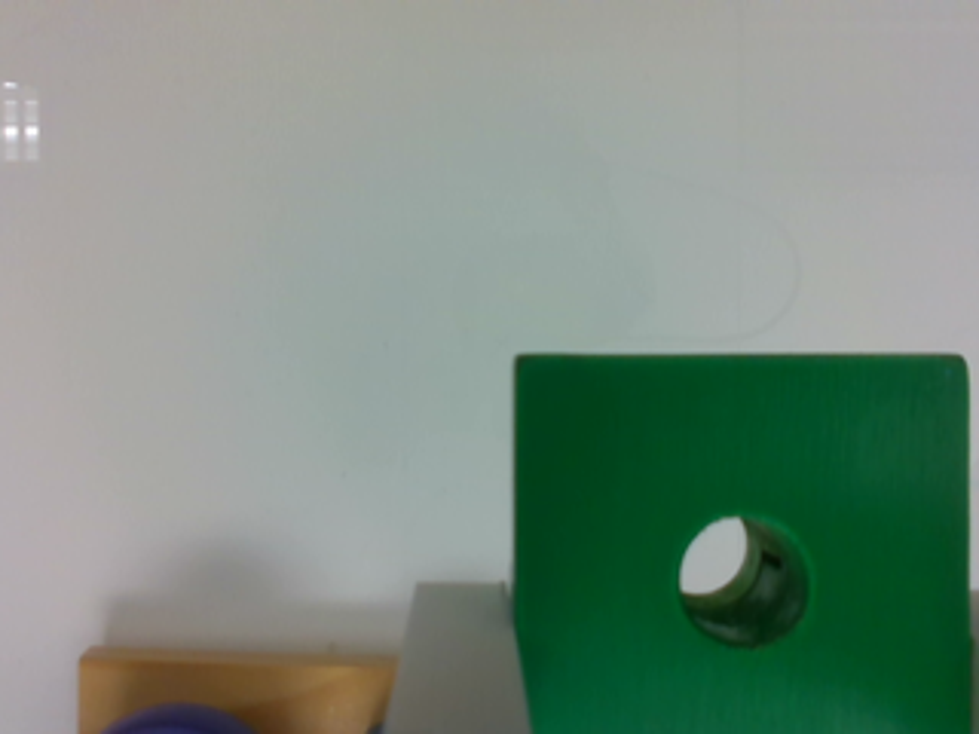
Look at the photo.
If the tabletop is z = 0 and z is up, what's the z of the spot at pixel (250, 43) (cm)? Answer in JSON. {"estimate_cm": 0.0}
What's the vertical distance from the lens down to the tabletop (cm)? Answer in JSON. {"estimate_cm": 36.6}
